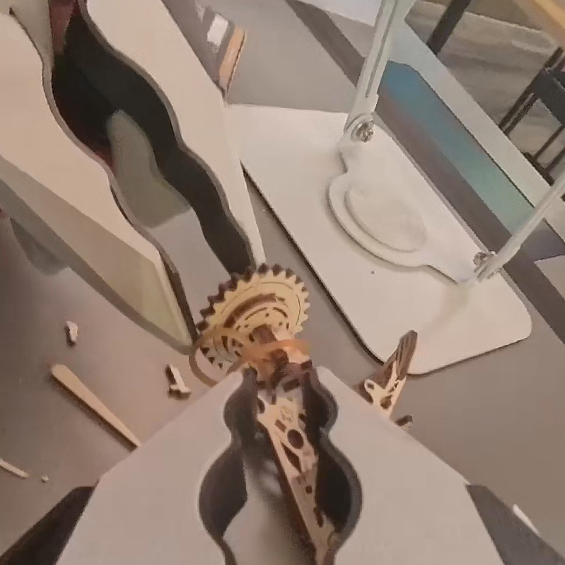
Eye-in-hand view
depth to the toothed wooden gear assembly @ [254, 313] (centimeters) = 15.4
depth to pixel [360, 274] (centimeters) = 36.4
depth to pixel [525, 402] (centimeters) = 35.2
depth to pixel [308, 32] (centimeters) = 58.6
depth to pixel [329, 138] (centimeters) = 46.3
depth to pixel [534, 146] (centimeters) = 267.9
